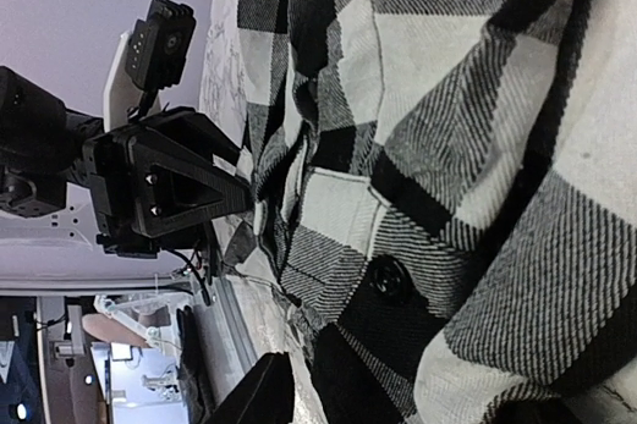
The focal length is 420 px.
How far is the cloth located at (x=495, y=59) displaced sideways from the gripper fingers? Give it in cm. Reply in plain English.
That's 2.0cm right.
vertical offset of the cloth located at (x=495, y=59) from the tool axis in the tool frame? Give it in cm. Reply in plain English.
You'd move 7.1cm up.
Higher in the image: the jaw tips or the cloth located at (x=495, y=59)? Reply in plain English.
In the image, the cloth located at (x=495, y=59) appears higher than the jaw tips.
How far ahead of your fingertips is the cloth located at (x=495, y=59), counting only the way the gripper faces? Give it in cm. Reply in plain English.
The cloth located at (x=495, y=59): 1.4cm.
